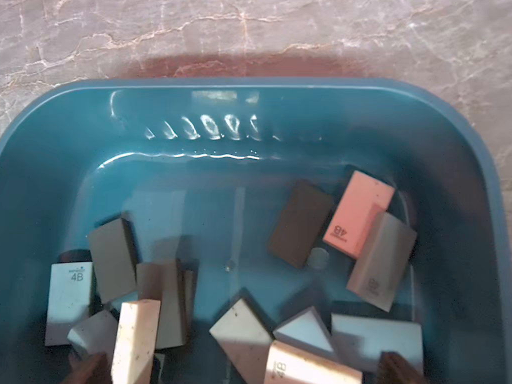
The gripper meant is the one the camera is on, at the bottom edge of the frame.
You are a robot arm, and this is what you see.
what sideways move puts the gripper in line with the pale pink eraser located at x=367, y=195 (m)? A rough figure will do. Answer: 0.07 right
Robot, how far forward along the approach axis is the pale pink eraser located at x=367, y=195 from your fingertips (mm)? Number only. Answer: 111
